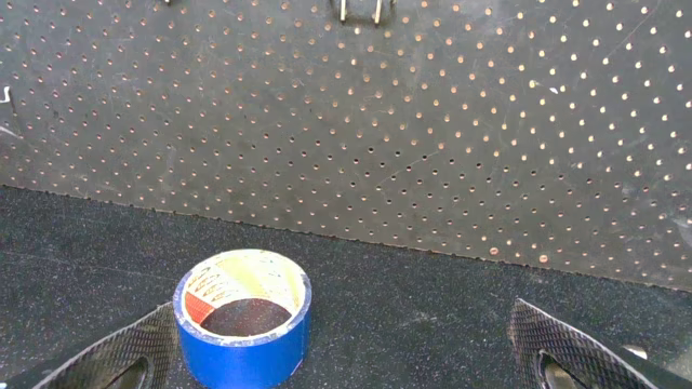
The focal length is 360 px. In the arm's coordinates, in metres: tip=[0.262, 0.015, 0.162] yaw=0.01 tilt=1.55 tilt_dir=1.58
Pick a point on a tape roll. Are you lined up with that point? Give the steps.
Tape roll: at (243, 317)
Where the gripper would land if lowered straight down: below the picture
Offset right in the picture ≈ -0.068 m
Offset up in the picture ≈ 0.127 m
Picture right, in the arm's axes = (cos(yaw), sin(yaw)) = (cos(0.01), sin(0.01)) = (1.000, 0.010)
Picture up, in the arm's axes = (-sin(yaw), cos(yaw)) = (-0.010, 1.000)
Move = offset right * picture right + offset up * picture up = -0.068 * (1.000, 0.010) + 0.127 * (-0.010, 1.000) = (-0.069, 0.126) m
Goal = tip + move = (0.262, 0.015) + (-0.069, 0.126) = (0.193, 0.141) m
Distance to move = sqrt((-0.069)^2 + 0.126^2) = 0.144 m
Lined up (within 0.02 m)? 0.144 >= 0.02, so no
